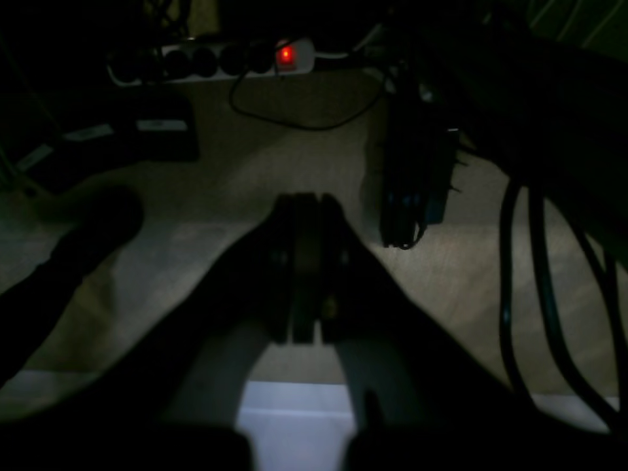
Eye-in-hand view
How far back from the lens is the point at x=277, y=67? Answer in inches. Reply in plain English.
Somewhere near 20.6 in.
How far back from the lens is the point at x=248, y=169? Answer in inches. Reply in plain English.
Somewhere near 29.3 in.
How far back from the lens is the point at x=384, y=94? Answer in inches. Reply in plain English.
Somewhere near 26.2 in.
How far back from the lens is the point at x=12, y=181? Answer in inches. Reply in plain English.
Somewhere near 28.4 in.
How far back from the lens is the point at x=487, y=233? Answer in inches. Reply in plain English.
Somewhere near 33.3 in.
